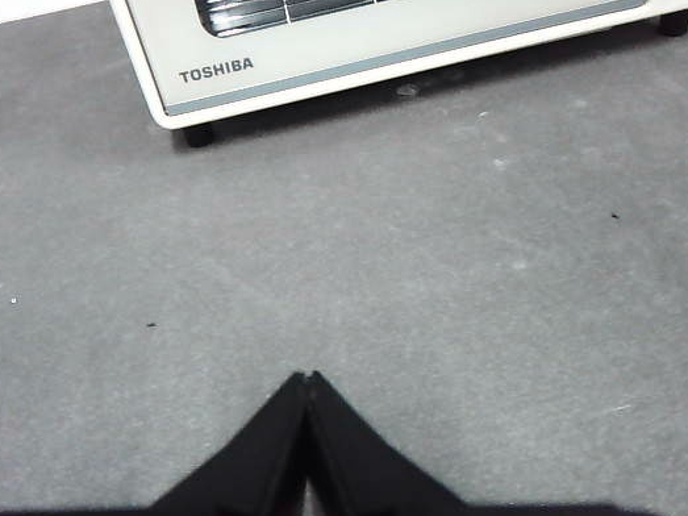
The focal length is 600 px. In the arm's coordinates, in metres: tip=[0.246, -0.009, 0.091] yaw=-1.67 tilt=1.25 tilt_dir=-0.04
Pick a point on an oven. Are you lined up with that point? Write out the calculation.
Oven: pixel (401, 20)
Where the gripper would land if lowered vertically: below the image
Error right in the image ≈ 0.052 m
Error up in the image ≈ 0.283 m
Image right, in the arm's axes = (cos(yaw), sin(yaw)) = (cos(-1.67), sin(-1.67)) = (-0.099, -0.995)
Image up, in the arm's axes = (-sin(yaw), cos(yaw)) = (0.995, -0.099)
Move = error right × image right + error up × image up = 0.052 × (-0.099, -0.995) + 0.283 × (0.995, -0.099) = (0.276, -0.080) m
Goal = tip + move = (0.246, -0.009) + (0.276, -0.080) = (0.522, -0.089) m
Length of the move = √(0.276² + (-0.080)²) = 0.287 m
Lined up (within 0.02 m)? 0.287 ≥ 0.02, so no
